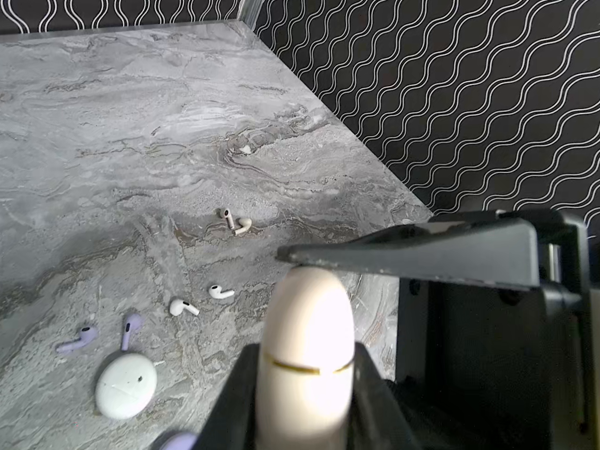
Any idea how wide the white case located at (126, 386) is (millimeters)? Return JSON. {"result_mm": 49}
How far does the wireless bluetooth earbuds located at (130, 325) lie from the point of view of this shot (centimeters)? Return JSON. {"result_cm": 32}
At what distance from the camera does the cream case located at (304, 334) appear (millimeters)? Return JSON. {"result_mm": 67}
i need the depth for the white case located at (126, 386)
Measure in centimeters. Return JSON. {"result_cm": 28}
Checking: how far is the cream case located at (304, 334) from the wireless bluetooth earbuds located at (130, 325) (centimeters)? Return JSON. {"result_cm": 33}
